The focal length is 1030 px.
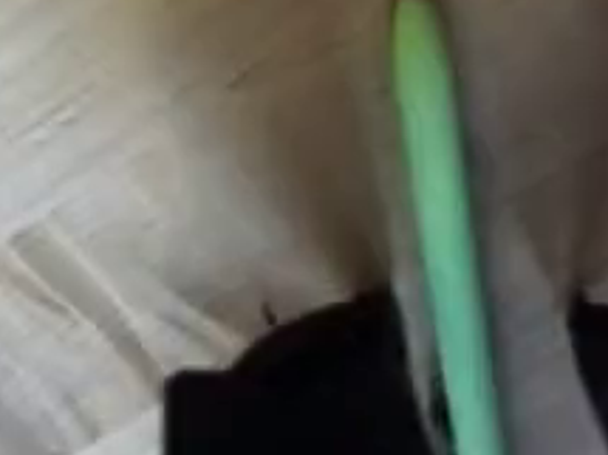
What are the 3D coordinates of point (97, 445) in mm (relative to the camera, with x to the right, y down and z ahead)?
(-43, 45, 210)

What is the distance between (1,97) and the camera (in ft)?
0.604

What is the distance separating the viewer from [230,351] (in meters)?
0.206

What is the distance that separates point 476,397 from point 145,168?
79 millimetres

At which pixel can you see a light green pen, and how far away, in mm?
[442,247], 193 mm

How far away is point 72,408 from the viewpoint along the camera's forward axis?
0.206 metres

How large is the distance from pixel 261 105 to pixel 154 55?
0.84 inches

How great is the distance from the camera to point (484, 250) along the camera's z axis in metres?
0.204

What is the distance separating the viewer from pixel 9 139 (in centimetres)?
18.7

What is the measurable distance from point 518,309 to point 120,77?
3.58 inches

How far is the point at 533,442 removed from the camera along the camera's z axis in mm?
221

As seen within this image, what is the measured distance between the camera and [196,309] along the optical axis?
202mm

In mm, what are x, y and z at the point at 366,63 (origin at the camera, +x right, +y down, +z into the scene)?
(11, -29, 189)

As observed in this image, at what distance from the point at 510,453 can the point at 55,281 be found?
0.103 m

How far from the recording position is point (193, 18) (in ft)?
0.600
